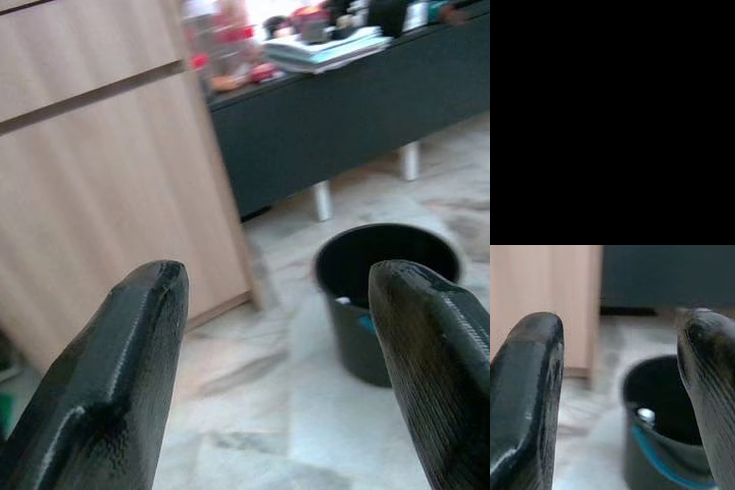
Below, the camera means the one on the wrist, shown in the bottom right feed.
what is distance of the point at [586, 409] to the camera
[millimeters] About 1125 millimeters.
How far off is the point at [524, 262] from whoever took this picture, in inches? About 36.0 inches.
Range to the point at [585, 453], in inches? About 39.4 inches.
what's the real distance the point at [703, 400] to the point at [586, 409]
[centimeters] About 104.9 centimeters.
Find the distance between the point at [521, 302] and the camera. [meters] About 0.984 meters.
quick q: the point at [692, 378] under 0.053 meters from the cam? No.
